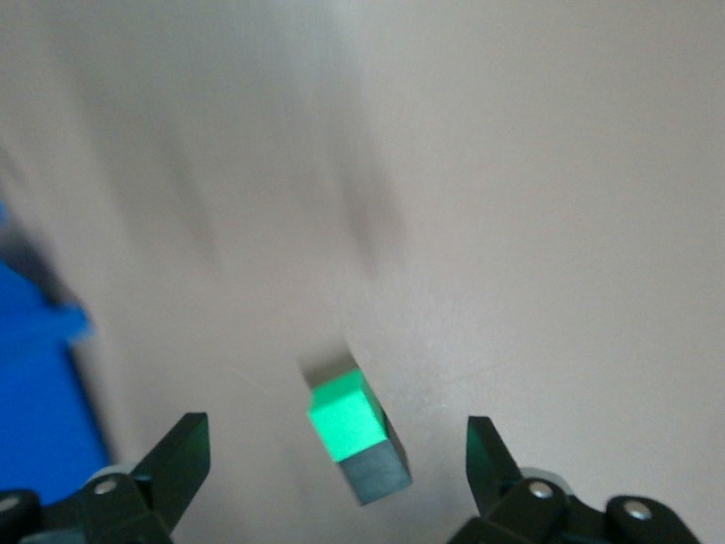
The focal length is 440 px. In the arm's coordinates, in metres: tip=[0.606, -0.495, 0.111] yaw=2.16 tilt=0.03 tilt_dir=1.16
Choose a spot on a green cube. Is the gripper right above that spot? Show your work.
Green cube: pixel (346, 414)
Going straight down, the gripper lands at: (347, 351)
Gap right in the picture ≈ 0.000 m
Gap up in the picture ≈ -0.027 m
Picture right, in the arm's axes = (cos(yaw), sin(yaw)) = (cos(2.16), sin(2.16)) = (-0.556, 0.831)
Picture up, in the arm's axes = (-sin(yaw), cos(yaw)) = (-0.831, -0.556)
Move = gap right · picture right + gap up · picture up = 0.000 · (-0.556, 0.831) + (-0.027) · (-0.831, -0.556) = (0.022, 0.015) m
Target = tip + move = (0.606, -0.495) + (0.022, 0.015) = (0.628, -0.480) m
Distance to move = √(0.022² + 0.015²) = 0.027 m
Lined up (within 0.02 m)? 0.027 ≥ 0.02, so no
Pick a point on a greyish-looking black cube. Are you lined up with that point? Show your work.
Greyish-looking black cube: pixel (378, 468)
Going straight down, the gripper lands at: (347, 351)
Gap right in the picture ≈ 0.019 m
Gap up in the picture ≈ -0.072 m
Picture right, in the arm's axes = (cos(yaw), sin(yaw)) = (cos(2.16), sin(2.16)) = (-0.556, 0.831)
Picture up, in the arm's axes = (-sin(yaw), cos(yaw)) = (-0.831, -0.556)
Move = gap right · picture right + gap up · picture up = 0.019 · (-0.556, 0.831) + (-0.072) · (-0.831, -0.556) = (0.049, 0.056) m
Target = tip + move = (0.606, -0.495) + (0.049, 0.056) = (0.655, -0.439) m
Distance to move = √(0.049² + 0.056²) = 0.074 m
Lined up (within 0.02 m)? 0.074 ≥ 0.02, so no
